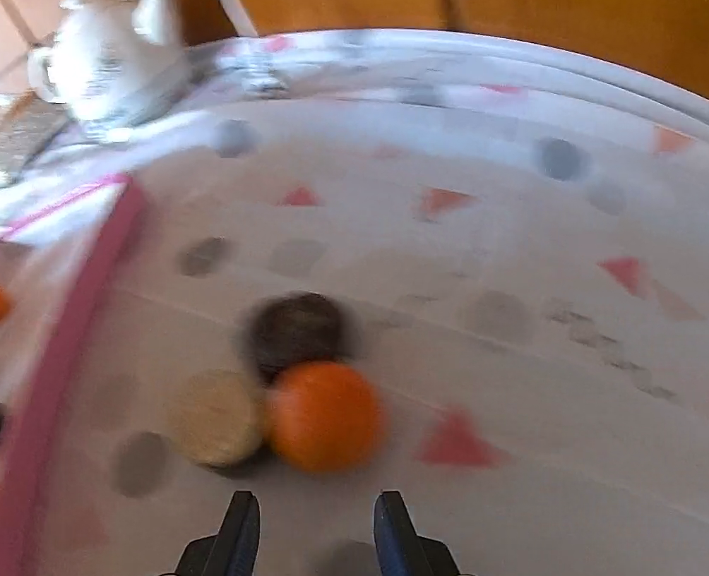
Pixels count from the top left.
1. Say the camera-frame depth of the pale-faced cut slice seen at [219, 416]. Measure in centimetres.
Approximately 14.2 centimetres.
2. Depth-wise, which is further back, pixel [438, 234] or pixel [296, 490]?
Pixel [438, 234] is deeper.
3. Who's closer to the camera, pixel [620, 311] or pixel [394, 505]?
I'd say pixel [394, 505].
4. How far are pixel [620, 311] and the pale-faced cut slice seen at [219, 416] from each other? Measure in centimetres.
Looks like 17.6 centimetres.
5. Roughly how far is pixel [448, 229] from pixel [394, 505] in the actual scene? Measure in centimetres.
15.2 centimetres
